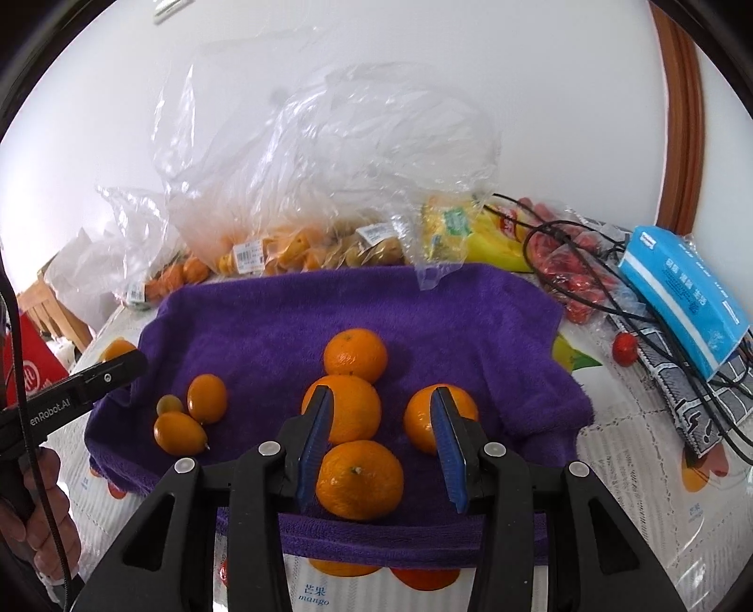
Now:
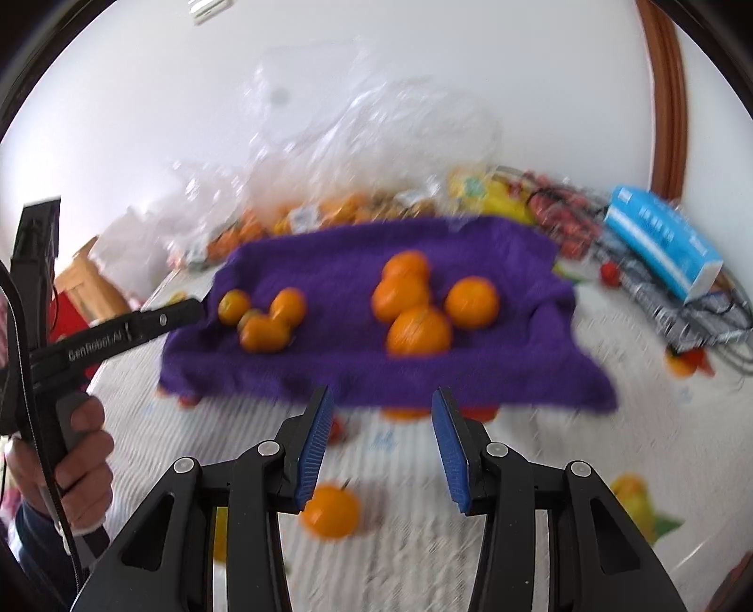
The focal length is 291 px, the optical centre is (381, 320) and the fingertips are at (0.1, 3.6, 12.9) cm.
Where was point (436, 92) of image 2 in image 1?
[412, 90]
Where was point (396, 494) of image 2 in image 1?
out of view
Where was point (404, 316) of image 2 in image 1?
[344, 444]
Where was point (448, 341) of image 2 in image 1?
[400, 492]
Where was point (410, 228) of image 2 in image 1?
[371, 279]
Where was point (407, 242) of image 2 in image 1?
[366, 300]
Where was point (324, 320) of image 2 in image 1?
[251, 413]
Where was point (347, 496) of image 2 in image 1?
out of view
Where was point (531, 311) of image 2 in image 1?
[527, 435]
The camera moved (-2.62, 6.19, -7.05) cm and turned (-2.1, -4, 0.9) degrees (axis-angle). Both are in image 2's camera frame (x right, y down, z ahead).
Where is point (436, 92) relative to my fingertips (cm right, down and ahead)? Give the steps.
Same point in image 1: (412, 90)
Lens distortion: too large to triangulate
Depth by eye ~ 19.1 cm
Right of the camera ~ 4.8 cm
Down from the camera ~ -19.9 cm
From the fingertips = (right, down, depth) - fingertips = (4.8, -19.9, 19.1) - (0.1, 3.6, 12.9) = (4.7, -23.5, 6.2) cm
Between the fingers? no
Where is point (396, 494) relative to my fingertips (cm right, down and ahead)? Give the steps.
Same point in image 1: out of view, so can't triangulate
Depth by eye ~ 14.7 cm
Right of the camera ~ 0.8 cm
Down from the camera ~ 10.1 cm
From the fingertips = (right, down, depth) - fingertips = (0.8, 10.1, 14.7) - (0.1, 3.6, 12.9) = (0.7, 6.5, 1.8) cm
Between the fingers? no
